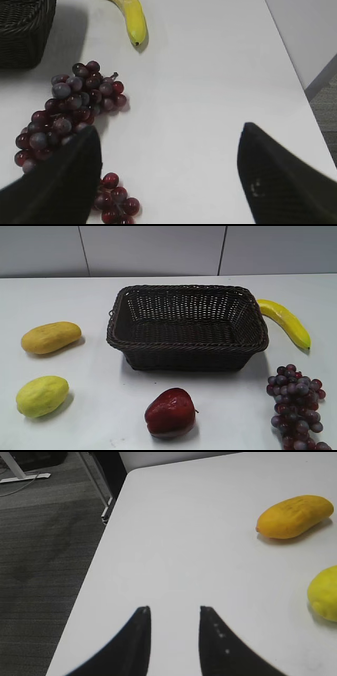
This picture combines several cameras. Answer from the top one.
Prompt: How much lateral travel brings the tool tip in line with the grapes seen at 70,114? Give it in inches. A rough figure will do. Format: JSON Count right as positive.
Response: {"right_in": -4}

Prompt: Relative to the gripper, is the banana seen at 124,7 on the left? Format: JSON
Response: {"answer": true}

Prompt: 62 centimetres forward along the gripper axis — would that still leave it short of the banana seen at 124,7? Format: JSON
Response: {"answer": false}

